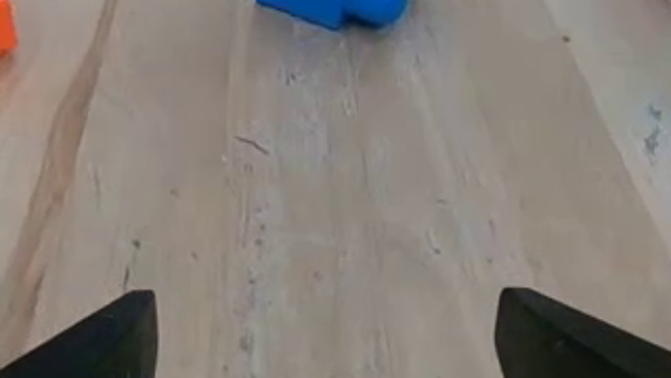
Between the spot at <567, 242> and the spot at <439, 337>, which is further from where the shot was taken? -> Of the spot at <439, 337> and the spot at <567, 242>, the more distant from the viewpoint is the spot at <567, 242>.
depth of the spot at <363, 330>
(in inches) -> Seen from the camera, the spot at <363, 330> lies at a depth of 7.2 inches.
The spot at <269, 368> or the spot at <512, 135>, farther from camera? -> Between the spot at <269, 368> and the spot at <512, 135>, the object deeper in the scene is the spot at <512, 135>.
The spot at <261, 51> closer than 6.8 inches to the lens? -> no
Give an estimate of the distance between the spot at <338, 97> and the spot at <512, 135>. (in inches) -> The actual distance between the spot at <338, 97> and the spot at <512, 135> is close to 2.5 inches.
how far away is the spot at <338, 97> from the camera in this shot
(in inches) -> The camera depth at the spot at <338, 97> is 9.8 inches.
